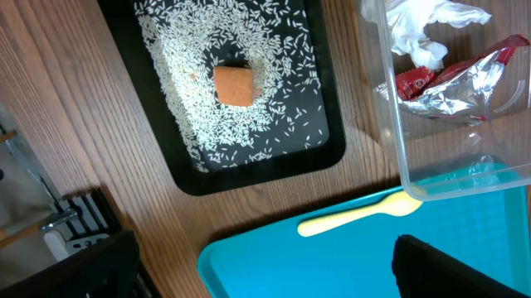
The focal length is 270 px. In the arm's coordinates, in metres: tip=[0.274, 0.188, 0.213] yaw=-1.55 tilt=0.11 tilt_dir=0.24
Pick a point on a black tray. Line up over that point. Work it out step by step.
Black tray: at (197, 183)
Spot straight below the gripper: (270, 113)
Offset right in the image ~ -0.084 m
Offset up in the image ~ -0.080 m
Image right, in the arm's axes = (cos(yaw), sin(yaw)) = (cos(-1.55), sin(-1.55)) = (0.021, -1.000)
Image up, in the arm's axes = (-sin(yaw), cos(yaw)) = (1.000, 0.021)
Move = offset right * image right + offset up * image up = -0.084 * (0.021, -1.000) + (-0.080) * (1.000, 0.021) = (-0.082, 0.082) m
Goal = tip + move = (0.274, 0.188) + (-0.082, 0.082) = (0.192, 0.270) m
Distance to move = sqrt((-0.082)**2 + 0.082**2) = 0.116 m
Lined up to begin with (within 0.02 m)? 0.116 >= 0.02, so no
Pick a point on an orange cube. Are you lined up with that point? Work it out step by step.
Orange cube: at (233, 79)
Spot straight below the gripper: (270, 113)
Offset right in the image ~ -0.036 m
Offset up in the image ~ 0.039 m
Image right, in the arm's axes = (cos(yaw), sin(yaw)) = (cos(-1.55), sin(-1.55)) = (0.021, -1.000)
Image up, in the arm's axes = (-sin(yaw), cos(yaw)) = (1.000, 0.021)
Move = offset right * image right + offset up * image up = -0.036 * (0.021, -1.000) + 0.039 * (1.000, 0.021) = (0.038, 0.037) m
Goal = tip + move = (0.274, 0.188) + (0.038, 0.037) = (0.312, 0.225) m
Distance to move = sqrt(0.038**2 + 0.037**2) = 0.053 m
Lined up (within 0.02 m)? 0.053 >= 0.02, so no
